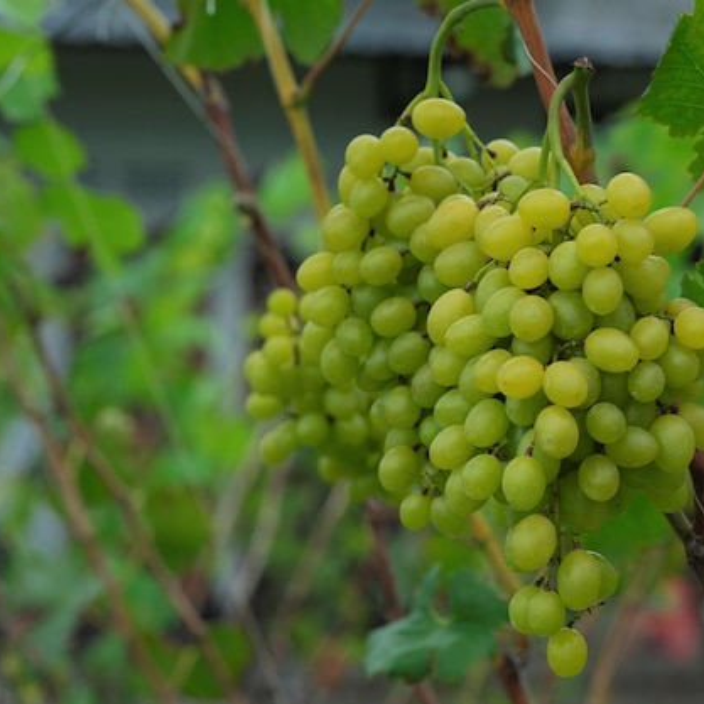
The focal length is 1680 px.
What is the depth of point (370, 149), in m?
0.69
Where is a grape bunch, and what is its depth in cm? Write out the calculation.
Pixel: (493, 352)
Edges: (346, 149), (615, 584)
Apparent span = sqrt((615 - 346)^2 + (584 - 149)^2) = 511 px
Physical span: about 19.9 cm
Depth = focal length * physical span / apparent span = 1680 * 19.9 / 511 = 65.4 cm
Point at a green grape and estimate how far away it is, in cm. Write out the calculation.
Pixel: (579, 505)
Edges: (559, 478), (596, 529)
Apparent span = sqrt((596 - 559)^2 + (529 - 478)^2) = 63 px
Physical span: about 2.4 cm
Depth = focal length * physical span / apparent span = 1680 * 2.4 / 63 = 64.0 cm
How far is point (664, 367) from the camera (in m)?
0.64
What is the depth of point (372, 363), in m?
0.71
